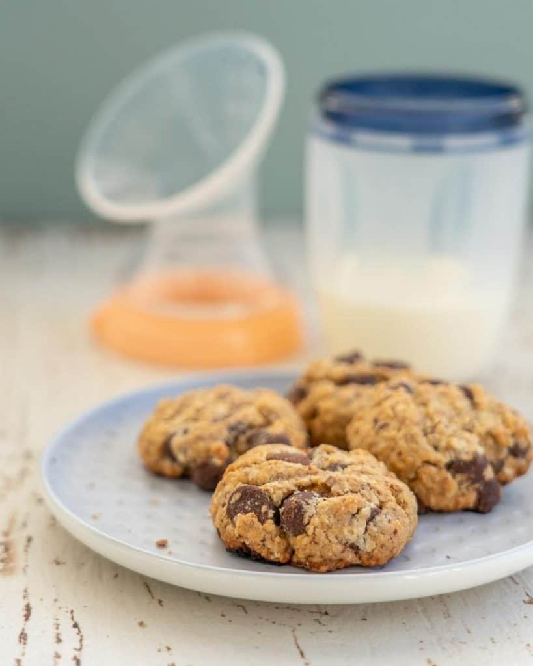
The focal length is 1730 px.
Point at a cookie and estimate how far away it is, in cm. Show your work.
Location: (312, 508)
Edge pixels: (213, 500), (416, 516)
Size in the image = sqrt((416 - 213)^2 + (516 - 500)^2) = 204 px
Real size: about 4.9 cm
Distance from the camera = focal length * real size / size in the image = 1730 * 4.9 / 204 = 41.6 cm
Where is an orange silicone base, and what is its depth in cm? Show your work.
Location: (200, 321)
Edge pixels: (92, 319), (299, 321)
Size in the image = sqrt((299 - 92)^2 + (321 - 319)^2) = 207 px
Real size: about 7.2 cm
Distance from the camera = focal length * real size / size in the image = 1730 * 7.2 / 207 = 60.2 cm
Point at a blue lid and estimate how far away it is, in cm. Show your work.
Location: (422, 103)
Edge pixels: (318, 101), (524, 105)
Size in the image = sqrt((524 - 318)^2 + (105 - 101)^2) = 206 px
Real size: about 6.6 cm
Distance from the camera = focal length * real size / size in the image = 1730 * 6.6 / 206 = 55.4 cm
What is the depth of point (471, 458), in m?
0.439
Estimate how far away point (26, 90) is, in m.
0.744
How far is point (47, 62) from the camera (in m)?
0.740
